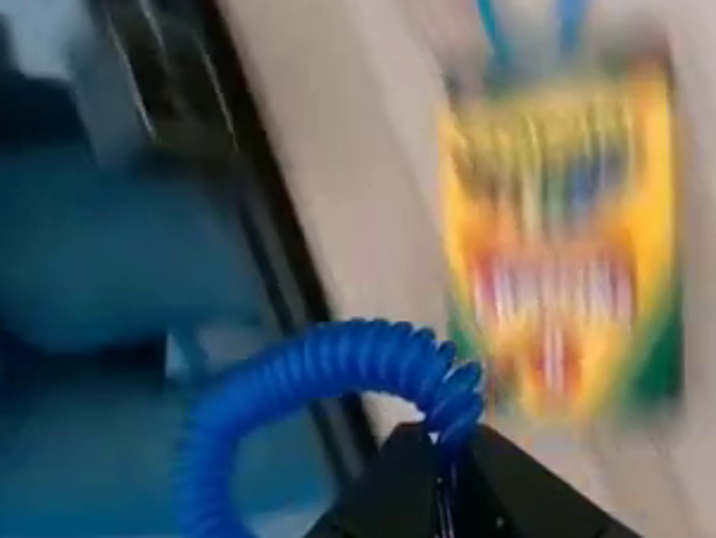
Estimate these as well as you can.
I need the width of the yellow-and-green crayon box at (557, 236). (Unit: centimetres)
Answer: 7.3
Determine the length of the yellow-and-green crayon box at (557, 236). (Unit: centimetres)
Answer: 10.8
